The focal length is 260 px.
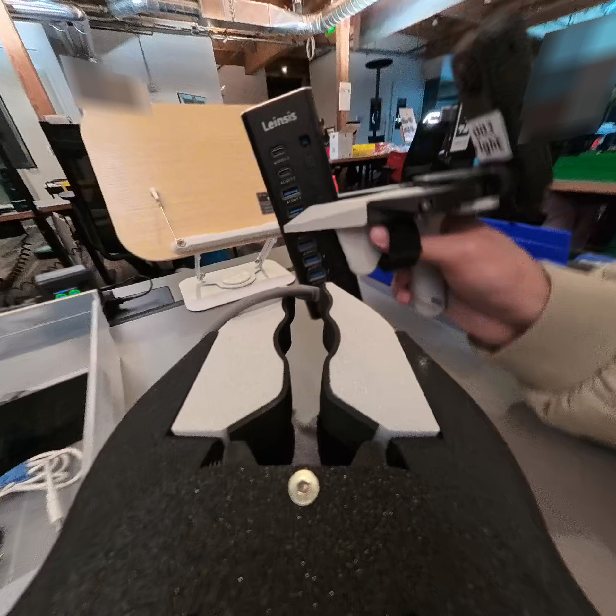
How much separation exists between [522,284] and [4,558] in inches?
16.51

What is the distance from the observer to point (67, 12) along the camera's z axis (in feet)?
10.589

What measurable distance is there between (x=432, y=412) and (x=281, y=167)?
18.2 centimetres

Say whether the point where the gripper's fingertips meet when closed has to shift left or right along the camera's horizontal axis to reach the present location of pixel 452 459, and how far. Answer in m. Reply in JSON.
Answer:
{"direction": "right", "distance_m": 0.033}

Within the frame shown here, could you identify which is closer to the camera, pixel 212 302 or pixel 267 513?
pixel 267 513

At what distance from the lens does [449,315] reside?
23.4cm

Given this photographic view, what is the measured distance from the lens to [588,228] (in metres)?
1.493

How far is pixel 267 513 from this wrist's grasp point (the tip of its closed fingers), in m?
0.108

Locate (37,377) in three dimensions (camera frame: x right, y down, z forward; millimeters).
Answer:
(-352, 91, 337)

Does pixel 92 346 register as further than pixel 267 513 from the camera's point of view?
Yes

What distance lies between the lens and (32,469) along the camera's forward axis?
0.736 feet

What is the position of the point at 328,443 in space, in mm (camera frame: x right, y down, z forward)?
(20, 131, 249)

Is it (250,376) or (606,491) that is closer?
(250,376)

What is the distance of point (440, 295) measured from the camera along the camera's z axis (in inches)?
8.98

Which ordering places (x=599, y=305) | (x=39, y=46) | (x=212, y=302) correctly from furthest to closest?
1. (x=39, y=46)
2. (x=212, y=302)
3. (x=599, y=305)

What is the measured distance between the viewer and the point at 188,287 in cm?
55.4

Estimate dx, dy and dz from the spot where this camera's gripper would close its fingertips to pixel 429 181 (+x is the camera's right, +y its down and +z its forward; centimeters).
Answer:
(9.0, -8.3, 4.6)

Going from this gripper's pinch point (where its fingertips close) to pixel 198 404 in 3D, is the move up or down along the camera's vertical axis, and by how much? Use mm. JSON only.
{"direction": "down", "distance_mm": 36}

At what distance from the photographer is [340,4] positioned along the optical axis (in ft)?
13.327

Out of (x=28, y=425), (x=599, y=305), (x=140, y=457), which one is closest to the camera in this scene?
(x=140, y=457)

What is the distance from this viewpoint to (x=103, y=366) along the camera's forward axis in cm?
25.3

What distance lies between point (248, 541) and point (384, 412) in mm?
40

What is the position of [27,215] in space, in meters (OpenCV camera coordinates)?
(-1.706, -0.563, 1.572)

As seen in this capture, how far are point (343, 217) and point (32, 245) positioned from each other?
4532 millimetres

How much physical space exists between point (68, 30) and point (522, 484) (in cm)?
633.8

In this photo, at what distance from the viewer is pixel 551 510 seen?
0.643 feet
